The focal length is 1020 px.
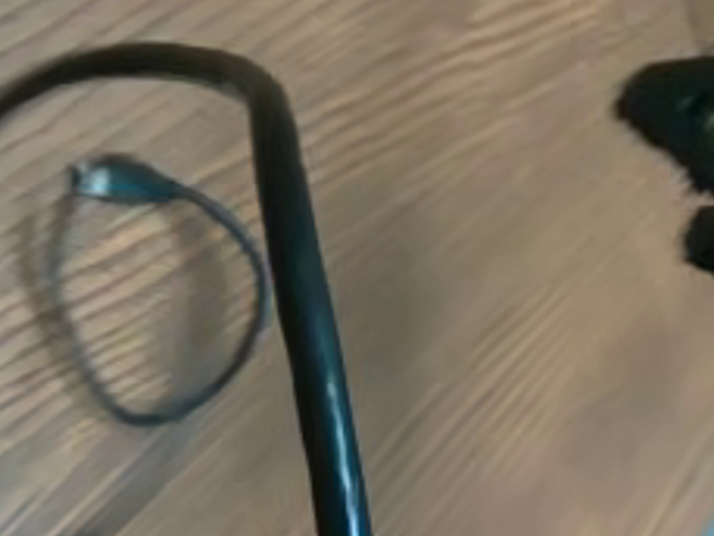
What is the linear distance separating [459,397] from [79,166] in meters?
0.252

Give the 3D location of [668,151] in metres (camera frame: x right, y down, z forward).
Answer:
(0.077, -0.029, 0.252)

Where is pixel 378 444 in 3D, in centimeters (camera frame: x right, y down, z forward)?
(1.1, 9.1, 51.8)

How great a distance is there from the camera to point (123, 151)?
1.405ft

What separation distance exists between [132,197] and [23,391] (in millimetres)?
94

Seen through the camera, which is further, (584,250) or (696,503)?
(696,503)

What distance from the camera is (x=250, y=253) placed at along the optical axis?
18.51 inches

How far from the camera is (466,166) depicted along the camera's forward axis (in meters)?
0.583

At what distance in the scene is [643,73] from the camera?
0.859ft

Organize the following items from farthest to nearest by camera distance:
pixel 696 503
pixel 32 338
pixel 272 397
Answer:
pixel 696 503, pixel 272 397, pixel 32 338

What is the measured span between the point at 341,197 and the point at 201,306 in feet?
0.334

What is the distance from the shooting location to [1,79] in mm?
394

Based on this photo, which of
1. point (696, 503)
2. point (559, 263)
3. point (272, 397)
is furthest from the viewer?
point (696, 503)

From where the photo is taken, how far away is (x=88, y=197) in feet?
1.365

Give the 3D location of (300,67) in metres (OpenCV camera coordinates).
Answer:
(-0.027, -0.097, 0.501)

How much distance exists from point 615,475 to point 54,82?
0.443 metres

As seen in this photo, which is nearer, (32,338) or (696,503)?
(32,338)

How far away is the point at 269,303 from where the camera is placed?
1.559 feet

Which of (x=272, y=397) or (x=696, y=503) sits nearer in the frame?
(x=272, y=397)

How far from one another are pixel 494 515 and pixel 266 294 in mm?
207

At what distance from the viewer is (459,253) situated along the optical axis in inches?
22.54

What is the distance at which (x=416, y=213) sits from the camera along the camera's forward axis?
1.805 ft

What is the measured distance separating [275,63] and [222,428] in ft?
0.570
